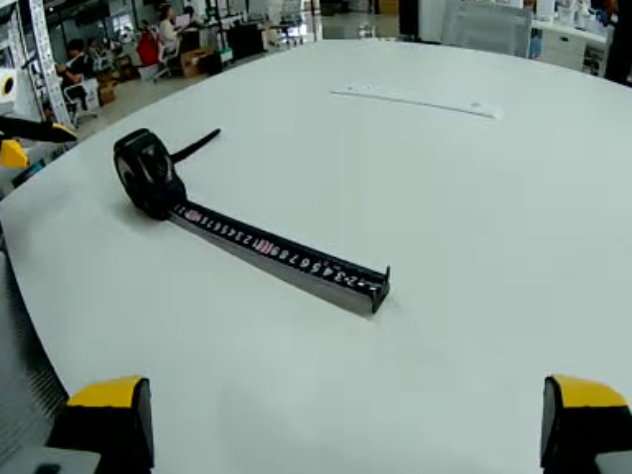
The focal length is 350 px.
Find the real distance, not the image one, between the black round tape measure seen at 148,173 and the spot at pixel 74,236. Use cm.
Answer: approx. 14 centimeters
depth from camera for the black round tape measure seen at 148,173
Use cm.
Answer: approx. 31 centimeters
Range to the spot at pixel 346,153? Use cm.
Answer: approx. 40 centimeters
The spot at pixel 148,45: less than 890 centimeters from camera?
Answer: yes
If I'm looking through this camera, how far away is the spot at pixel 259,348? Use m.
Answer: approx. 0.21 meters
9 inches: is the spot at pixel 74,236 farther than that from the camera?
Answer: yes
